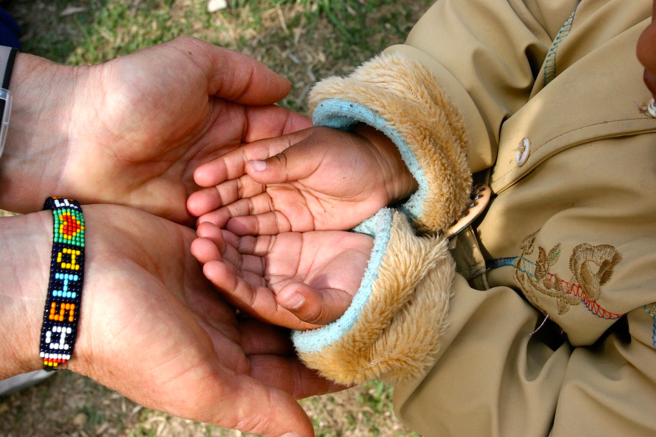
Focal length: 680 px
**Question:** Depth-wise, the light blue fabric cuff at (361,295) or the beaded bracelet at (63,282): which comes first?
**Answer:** the beaded bracelet

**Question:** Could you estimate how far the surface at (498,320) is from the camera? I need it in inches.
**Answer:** around 11.6 in

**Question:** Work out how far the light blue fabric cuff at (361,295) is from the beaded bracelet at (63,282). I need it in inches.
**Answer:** around 4.7 in

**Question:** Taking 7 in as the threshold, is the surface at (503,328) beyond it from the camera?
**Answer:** yes

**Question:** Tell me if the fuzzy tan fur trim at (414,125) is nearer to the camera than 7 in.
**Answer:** no

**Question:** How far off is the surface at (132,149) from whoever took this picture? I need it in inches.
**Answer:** around 11.7 in

